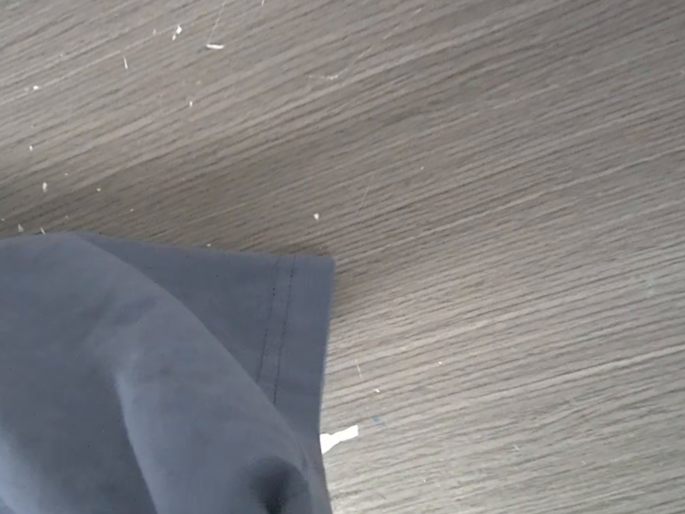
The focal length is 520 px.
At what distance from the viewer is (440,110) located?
0.749 ft

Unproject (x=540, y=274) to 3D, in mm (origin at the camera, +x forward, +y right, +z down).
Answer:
(226, 75, 9)

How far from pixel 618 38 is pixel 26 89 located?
0.24m

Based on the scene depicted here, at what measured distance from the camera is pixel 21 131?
0.23 m

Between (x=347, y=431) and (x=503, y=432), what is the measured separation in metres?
0.06

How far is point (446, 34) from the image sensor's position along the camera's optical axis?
0.754ft

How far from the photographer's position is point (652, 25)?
0.23m

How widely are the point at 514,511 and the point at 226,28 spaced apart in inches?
8.76

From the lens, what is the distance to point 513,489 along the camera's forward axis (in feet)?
0.72

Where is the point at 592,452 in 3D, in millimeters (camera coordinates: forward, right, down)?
(222, 97, 75)

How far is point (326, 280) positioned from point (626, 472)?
13.8cm

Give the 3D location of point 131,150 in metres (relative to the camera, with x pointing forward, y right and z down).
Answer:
(0.226, -0.094, -0.044)

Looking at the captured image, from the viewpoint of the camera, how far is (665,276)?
226 millimetres

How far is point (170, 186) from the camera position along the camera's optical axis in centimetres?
22.5

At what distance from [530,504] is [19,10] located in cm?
29.7

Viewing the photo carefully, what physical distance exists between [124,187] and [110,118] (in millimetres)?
29

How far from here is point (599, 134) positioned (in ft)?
0.75

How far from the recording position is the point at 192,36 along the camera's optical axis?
0.750 ft
